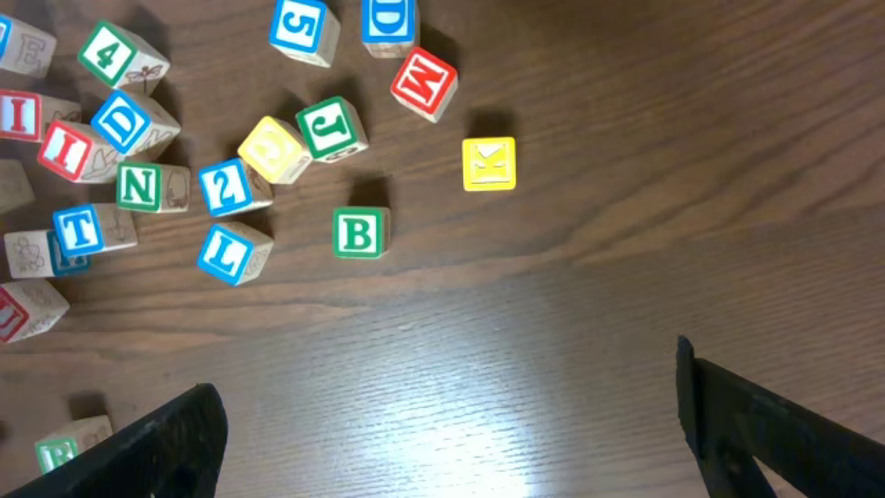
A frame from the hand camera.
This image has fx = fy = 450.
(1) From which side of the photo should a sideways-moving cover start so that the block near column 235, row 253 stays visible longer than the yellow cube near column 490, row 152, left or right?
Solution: right
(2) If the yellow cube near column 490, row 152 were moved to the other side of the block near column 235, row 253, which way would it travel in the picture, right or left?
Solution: left
